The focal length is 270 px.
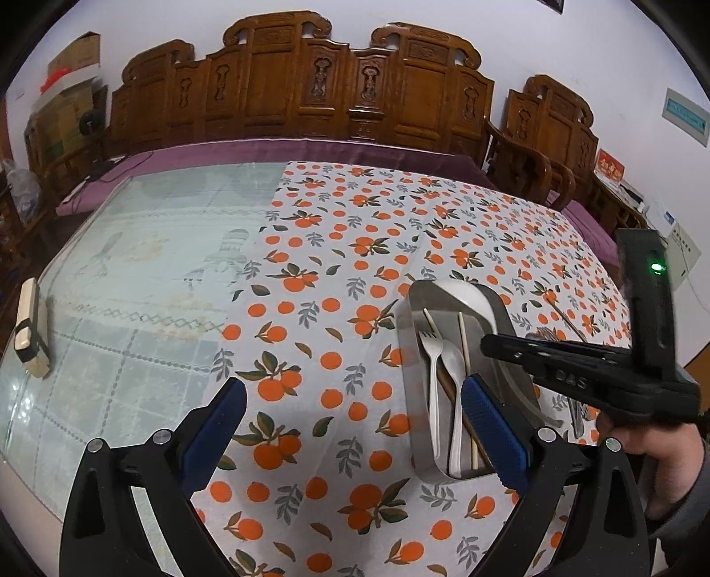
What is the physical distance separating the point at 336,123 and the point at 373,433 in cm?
124.2

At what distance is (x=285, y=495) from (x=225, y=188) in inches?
22.02

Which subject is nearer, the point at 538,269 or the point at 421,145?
the point at 538,269

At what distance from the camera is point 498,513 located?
17.1cm

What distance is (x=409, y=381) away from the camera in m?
0.257

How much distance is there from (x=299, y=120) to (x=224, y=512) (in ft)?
4.406

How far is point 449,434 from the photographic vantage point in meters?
0.229

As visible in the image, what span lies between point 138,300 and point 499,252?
1.974 feet

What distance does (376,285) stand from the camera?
358 millimetres

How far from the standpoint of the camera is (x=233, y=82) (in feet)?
3.073

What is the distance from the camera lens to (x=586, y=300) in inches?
15.98

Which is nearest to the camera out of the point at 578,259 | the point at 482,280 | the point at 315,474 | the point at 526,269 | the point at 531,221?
the point at 315,474

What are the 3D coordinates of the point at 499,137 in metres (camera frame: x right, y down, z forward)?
(0.620, -0.662, 0.932)

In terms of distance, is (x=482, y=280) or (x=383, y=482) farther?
(x=482, y=280)

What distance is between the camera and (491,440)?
81 millimetres

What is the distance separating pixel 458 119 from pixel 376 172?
82.8 centimetres

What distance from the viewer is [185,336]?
27.7 cm

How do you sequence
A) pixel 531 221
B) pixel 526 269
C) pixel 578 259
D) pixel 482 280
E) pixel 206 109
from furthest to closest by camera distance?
pixel 206 109 > pixel 531 221 > pixel 578 259 > pixel 526 269 > pixel 482 280

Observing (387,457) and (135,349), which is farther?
(135,349)

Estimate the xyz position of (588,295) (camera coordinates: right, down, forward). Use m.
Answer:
(0.488, 0.006, 0.418)

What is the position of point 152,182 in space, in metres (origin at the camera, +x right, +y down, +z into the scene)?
(-0.535, -0.290, 0.540)

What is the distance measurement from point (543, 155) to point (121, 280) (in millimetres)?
1151

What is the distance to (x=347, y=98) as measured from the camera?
3.373ft
